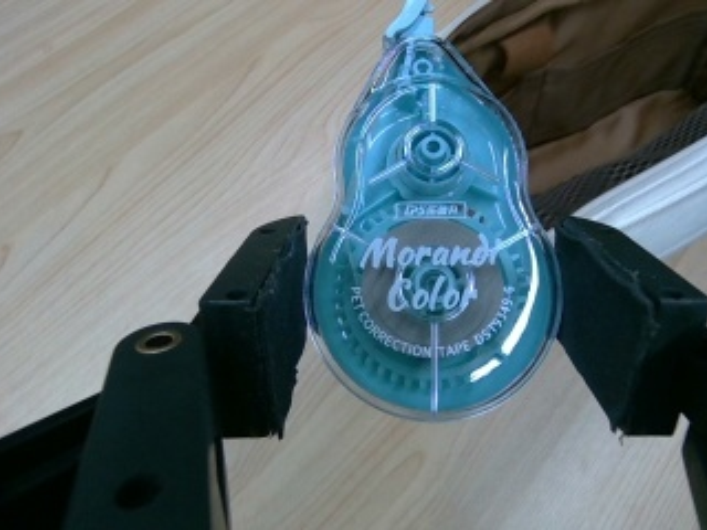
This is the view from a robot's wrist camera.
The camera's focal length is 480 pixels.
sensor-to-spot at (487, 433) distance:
20.7 centimeters
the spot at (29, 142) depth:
29.6 centimeters
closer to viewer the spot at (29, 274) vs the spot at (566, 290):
the spot at (566, 290)
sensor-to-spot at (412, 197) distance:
9.2 centimeters
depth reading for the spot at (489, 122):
9.5 centimeters
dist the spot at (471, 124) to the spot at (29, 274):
25.2 centimeters
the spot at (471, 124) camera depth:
9.5 centimeters
